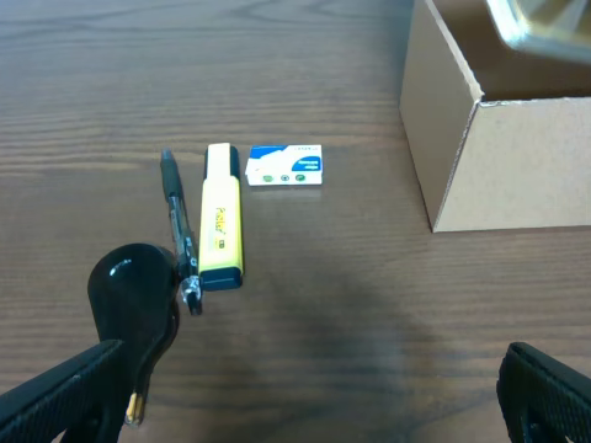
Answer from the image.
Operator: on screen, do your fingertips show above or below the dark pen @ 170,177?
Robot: below
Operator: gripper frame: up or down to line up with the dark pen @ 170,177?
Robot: down
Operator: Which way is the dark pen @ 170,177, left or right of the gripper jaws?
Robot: left
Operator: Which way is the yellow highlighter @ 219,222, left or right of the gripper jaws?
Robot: left
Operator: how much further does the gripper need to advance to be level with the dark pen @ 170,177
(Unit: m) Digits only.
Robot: 0.197
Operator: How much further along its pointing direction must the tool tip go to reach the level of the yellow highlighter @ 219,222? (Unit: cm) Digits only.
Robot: 15.3
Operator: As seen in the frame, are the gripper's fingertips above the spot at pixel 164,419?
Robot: yes
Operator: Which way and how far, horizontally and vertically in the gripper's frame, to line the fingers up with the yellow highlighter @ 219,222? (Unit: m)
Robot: left by 0.057 / down by 0.037
